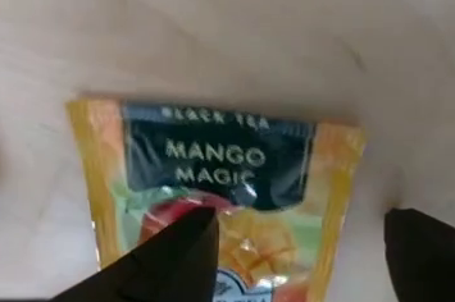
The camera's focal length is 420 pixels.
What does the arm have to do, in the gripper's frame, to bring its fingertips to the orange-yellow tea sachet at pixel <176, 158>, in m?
left 0.031, up 0.019, back 0.006
